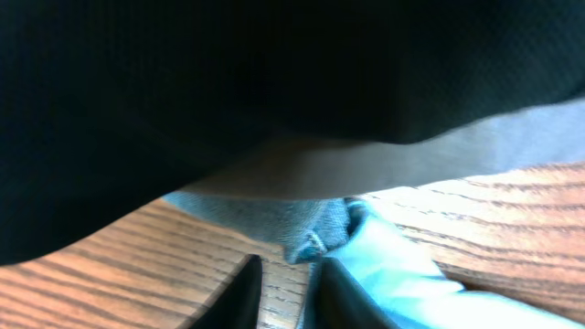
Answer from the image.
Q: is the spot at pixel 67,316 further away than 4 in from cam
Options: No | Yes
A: Yes
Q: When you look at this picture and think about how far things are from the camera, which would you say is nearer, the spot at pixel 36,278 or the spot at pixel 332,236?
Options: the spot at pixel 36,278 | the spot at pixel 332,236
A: the spot at pixel 332,236
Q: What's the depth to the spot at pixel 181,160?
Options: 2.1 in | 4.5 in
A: 2.1 in
